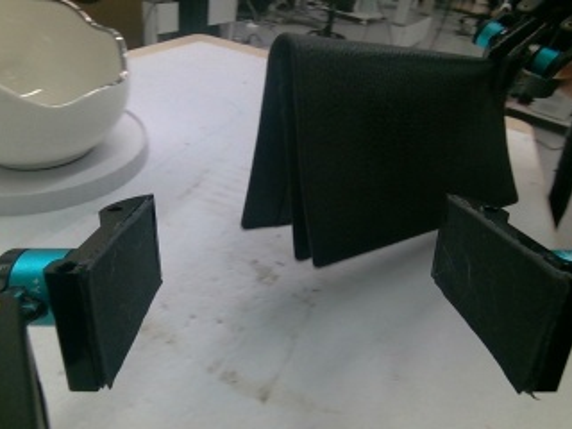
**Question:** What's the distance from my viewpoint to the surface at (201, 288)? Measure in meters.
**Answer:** 0.216

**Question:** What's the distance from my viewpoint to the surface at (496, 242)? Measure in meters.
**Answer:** 0.086

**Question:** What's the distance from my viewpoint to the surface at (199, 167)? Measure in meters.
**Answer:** 0.316

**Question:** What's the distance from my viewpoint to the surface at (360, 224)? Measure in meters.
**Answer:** 0.201

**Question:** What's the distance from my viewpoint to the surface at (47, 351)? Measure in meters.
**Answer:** 0.170

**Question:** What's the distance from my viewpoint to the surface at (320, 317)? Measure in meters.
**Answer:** 0.215

